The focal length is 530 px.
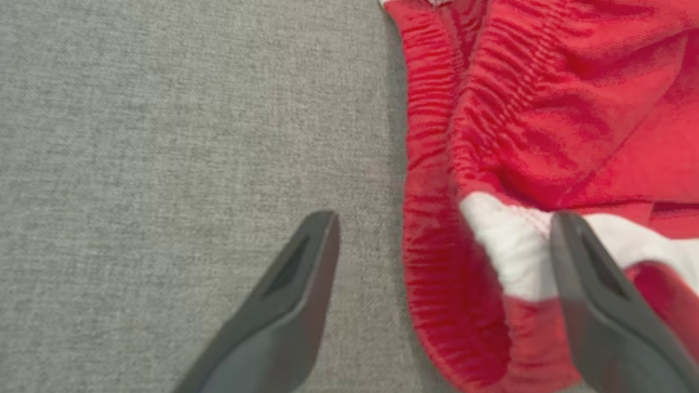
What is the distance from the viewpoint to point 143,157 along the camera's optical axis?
15.0 centimetres

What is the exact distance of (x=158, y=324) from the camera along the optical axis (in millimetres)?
129

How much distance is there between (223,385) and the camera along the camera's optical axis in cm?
7.2

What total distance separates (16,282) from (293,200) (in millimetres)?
66

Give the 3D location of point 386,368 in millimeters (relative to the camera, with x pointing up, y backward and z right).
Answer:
(-43, -131, 9)

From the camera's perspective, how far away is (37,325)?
0.413ft

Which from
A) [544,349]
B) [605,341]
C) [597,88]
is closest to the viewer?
[605,341]

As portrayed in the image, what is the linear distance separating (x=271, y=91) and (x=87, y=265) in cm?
7.1

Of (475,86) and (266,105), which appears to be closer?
(475,86)

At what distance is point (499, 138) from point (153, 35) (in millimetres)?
115

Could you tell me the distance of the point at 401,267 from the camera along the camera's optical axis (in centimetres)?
14.4

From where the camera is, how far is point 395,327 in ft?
0.446

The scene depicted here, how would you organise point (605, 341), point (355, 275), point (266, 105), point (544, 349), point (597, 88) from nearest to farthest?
point (605, 341) → point (544, 349) → point (597, 88) → point (355, 275) → point (266, 105)

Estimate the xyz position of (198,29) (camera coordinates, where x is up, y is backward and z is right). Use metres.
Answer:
(0.054, -0.178, -0.048)

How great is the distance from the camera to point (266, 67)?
17.3 cm

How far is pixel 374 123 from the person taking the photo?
0.167 m

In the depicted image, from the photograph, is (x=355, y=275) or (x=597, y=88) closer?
(x=597, y=88)

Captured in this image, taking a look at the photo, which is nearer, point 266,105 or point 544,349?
point 544,349

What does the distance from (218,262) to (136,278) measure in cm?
1.9

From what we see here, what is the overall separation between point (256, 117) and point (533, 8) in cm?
8.6

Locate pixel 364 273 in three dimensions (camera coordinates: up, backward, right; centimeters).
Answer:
(-2.1, -14.2, 0.4)

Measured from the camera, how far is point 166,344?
0.418ft

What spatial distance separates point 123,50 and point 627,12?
14.2cm
